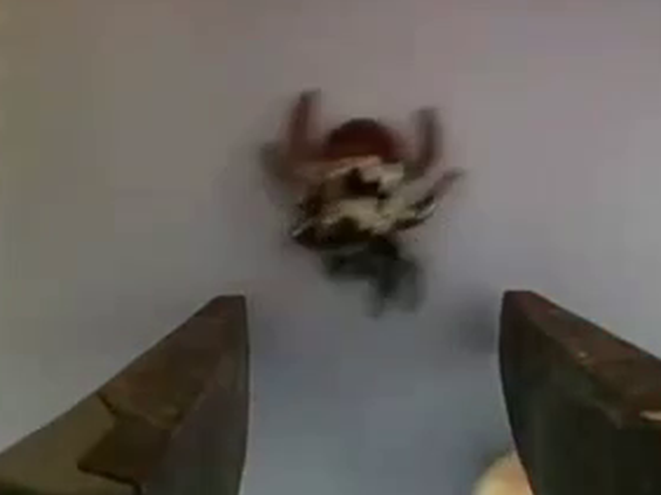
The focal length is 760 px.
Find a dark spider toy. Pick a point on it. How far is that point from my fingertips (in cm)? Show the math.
Where the fingertips would meet: pixel (371, 346), depth ≈ 10.9 cm
Dark spider toy: pixel (357, 212), depth ≈ 10.7 cm
Ahead = object depth − fingertip depth = 10.7 − 10.9 = -0.2 cm
Right of the fingertips ≈ -0.2 cm
Down from the fingertips ≈ -1.9 cm
Total distance = √(ahead² + right² + down²) = √((-0.2)² + (-0.2)² + (-1.9)²) = 1.9 cm
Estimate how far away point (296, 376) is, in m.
0.11
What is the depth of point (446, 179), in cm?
11.0
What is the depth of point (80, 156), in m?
0.11
